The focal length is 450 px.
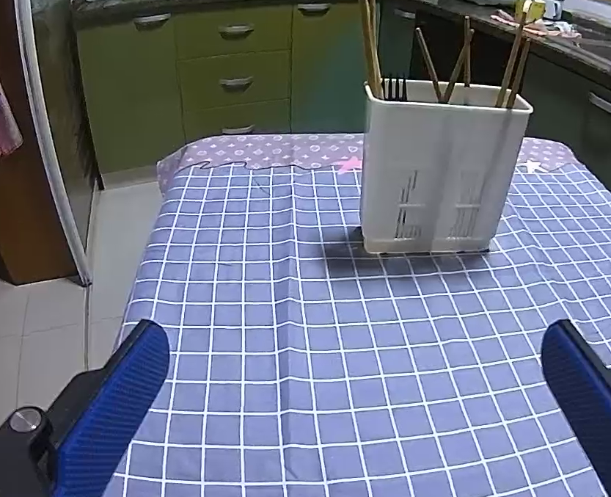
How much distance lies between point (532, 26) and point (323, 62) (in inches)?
37.56

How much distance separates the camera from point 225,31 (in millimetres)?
1602

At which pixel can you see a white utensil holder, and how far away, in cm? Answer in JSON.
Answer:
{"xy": [444, 167], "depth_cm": 37.3}

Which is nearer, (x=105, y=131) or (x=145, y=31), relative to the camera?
(x=145, y=31)

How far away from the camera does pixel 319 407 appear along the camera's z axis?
12.08 inches

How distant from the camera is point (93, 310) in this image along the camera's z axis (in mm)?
1337

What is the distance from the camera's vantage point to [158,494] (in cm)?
24.9

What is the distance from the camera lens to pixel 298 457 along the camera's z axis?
27.6 cm

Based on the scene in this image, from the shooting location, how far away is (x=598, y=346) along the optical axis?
0.330 metres

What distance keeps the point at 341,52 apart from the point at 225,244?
5.288 feet

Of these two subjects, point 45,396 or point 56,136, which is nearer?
point 45,396

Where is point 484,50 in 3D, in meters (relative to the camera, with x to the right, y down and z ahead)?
(0.545, -0.605, 1.212)

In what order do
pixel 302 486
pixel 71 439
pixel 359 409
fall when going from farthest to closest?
1. pixel 359 409
2. pixel 302 486
3. pixel 71 439

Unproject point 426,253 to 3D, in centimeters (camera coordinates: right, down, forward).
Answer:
(12.0, 0.6, 43.9)

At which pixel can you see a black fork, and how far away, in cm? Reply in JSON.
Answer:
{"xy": [394, 86], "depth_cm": 38.2}

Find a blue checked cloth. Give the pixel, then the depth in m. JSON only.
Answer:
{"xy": [359, 365], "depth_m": 0.336}

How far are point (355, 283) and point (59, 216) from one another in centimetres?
116.5

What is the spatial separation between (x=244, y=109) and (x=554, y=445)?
1.793m

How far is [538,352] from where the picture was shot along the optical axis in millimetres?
334

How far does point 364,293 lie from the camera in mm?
398
